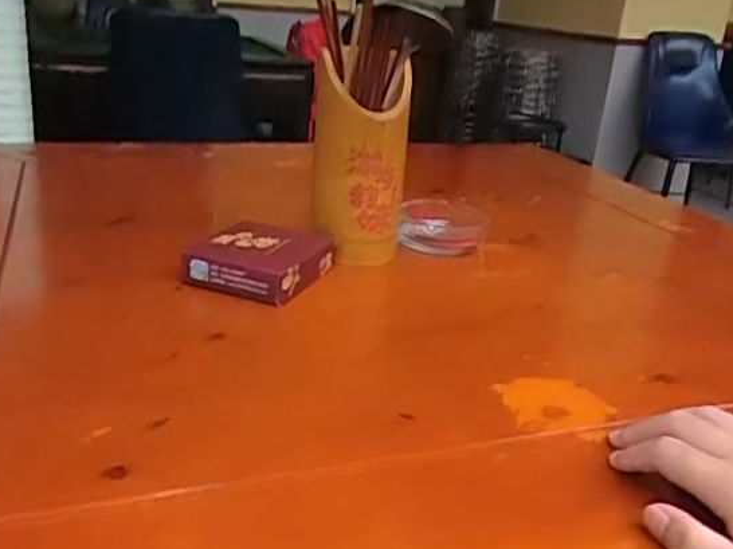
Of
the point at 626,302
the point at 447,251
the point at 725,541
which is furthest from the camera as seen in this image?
the point at 447,251

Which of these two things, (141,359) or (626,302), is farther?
(626,302)

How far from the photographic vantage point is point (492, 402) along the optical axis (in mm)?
517

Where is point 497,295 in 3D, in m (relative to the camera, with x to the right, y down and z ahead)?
(0.125, 0.021, 0.714)

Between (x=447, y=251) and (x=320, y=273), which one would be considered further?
(x=447, y=251)

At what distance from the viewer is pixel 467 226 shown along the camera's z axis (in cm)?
84.4

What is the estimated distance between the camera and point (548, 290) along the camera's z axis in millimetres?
727

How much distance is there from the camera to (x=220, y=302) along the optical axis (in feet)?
2.08

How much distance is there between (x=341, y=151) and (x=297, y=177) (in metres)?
0.40

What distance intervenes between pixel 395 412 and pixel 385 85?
334 millimetres

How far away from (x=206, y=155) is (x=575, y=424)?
2.533 feet

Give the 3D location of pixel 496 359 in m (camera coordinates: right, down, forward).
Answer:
(0.101, 0.066, 0.583)

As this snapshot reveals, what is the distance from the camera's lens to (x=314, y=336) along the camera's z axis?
59.8 cm

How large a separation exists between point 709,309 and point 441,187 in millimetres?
480

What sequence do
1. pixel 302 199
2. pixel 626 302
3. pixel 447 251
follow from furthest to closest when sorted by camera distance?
pixel 302 199, pixel 447 251, pixel 626 302

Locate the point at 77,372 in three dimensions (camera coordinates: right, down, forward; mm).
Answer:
(-199, 67, 512)

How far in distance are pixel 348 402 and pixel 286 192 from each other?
0.64 meters

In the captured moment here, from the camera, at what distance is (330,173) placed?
0.72m

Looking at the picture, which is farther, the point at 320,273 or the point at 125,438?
the point at 320,273

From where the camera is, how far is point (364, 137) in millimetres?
691

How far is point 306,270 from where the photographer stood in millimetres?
712

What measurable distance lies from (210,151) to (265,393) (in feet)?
2.22

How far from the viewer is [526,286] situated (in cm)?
74.1
